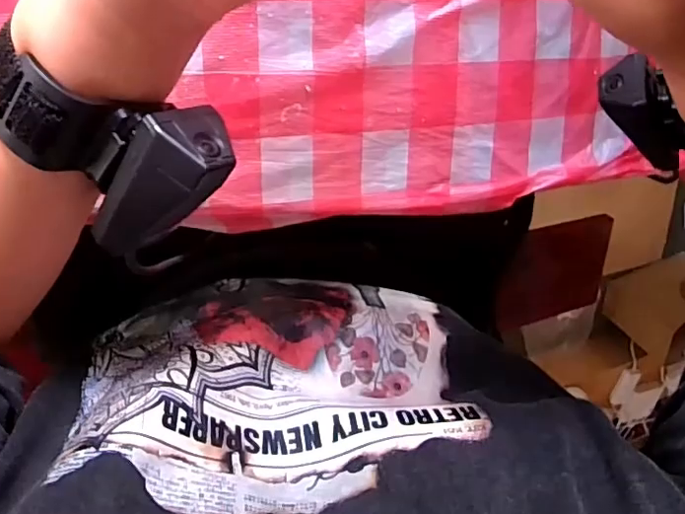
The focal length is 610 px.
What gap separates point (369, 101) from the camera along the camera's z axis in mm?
335

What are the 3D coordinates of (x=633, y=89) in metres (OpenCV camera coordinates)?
(0.150, -0.074, 0.273)

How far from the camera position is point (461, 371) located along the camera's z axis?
36.1cm

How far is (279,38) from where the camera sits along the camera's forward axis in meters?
0.303

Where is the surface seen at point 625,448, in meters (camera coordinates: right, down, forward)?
(0.145, 0.102, 0.273)

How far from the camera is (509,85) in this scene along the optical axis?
0.359 m

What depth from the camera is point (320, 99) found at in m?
0.325

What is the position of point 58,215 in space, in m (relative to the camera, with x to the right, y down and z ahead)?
(-0.120, -0.015, 0.237)

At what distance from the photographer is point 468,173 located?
37.7 cm

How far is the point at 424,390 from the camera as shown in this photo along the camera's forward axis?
34.3 cm

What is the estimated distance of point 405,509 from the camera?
0.818 ft

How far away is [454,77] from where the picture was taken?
0.344m
